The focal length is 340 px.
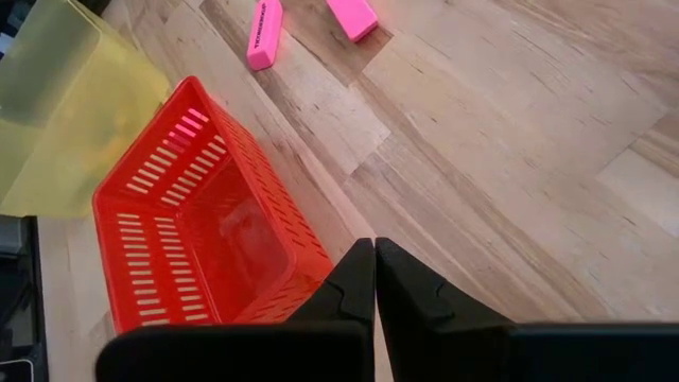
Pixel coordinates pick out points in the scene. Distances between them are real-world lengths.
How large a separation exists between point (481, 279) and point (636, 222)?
63mm

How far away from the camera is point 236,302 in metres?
0.22

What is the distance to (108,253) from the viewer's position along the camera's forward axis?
0.20m

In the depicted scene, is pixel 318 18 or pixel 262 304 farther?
pixel 318 18

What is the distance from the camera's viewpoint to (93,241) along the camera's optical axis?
1.089 ft

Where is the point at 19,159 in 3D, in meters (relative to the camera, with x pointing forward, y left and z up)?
(0.386, 0.369, 0.037)

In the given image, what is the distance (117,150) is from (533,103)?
0.35m

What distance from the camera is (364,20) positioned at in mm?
220

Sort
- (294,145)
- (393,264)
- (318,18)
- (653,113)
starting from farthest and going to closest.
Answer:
(318,18) → (294,145) → (653,113) → (393,264)

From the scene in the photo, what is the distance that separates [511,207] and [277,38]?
8.43 inches

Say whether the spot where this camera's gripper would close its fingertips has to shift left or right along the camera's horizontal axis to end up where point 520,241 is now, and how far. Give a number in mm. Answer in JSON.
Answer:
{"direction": "right", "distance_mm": 66}

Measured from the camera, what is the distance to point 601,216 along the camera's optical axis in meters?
0.14

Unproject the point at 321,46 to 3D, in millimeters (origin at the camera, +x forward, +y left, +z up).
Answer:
(246, 17, 105)

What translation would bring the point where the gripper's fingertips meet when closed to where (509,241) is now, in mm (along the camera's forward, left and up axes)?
(43, -62, -3)

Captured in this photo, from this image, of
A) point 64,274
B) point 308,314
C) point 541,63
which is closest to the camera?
point 308,314

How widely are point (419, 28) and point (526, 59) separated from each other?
6.8cm

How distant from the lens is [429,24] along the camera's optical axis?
8.06 inches

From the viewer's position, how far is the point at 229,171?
0.828 ft

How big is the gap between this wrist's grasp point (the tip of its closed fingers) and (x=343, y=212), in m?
0.09

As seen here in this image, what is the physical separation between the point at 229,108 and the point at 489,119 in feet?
0.66

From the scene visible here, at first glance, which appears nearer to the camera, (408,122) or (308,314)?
(308,314)

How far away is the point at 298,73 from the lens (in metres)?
0.25

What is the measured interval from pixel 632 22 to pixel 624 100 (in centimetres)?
3.7

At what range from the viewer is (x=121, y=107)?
1.010 feet

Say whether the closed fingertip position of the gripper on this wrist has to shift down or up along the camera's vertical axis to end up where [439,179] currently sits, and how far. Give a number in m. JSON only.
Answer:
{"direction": "up", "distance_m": 0.025}

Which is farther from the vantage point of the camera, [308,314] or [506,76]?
[506,76]

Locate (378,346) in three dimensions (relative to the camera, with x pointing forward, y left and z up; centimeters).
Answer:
(17.1, -1.6, -7.7)
